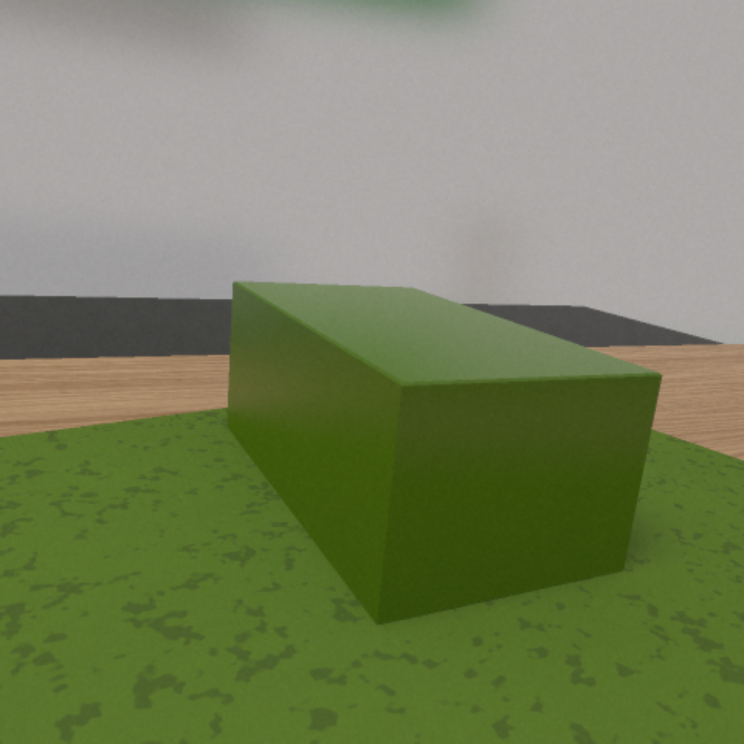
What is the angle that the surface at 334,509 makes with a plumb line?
0 deg
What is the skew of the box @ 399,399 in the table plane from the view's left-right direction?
65 deg
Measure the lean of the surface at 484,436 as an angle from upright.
0 deg
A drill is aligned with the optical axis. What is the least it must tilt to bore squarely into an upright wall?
14 deg
